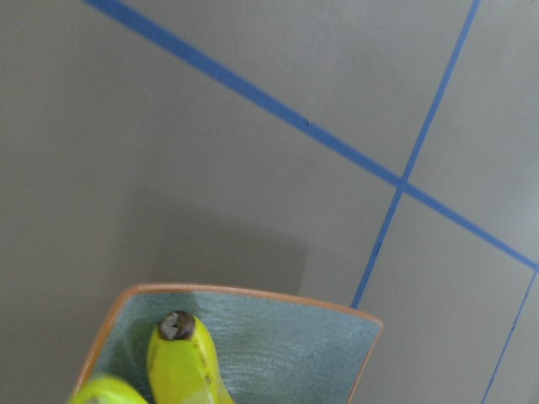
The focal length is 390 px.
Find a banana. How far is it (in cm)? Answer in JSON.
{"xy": [184, 376], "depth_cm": 19.3}
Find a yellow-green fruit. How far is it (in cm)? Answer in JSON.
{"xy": [107, 389], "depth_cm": 18.9}
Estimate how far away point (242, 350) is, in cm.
26.4
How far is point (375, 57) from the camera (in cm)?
32.1
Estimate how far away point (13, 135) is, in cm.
19.8
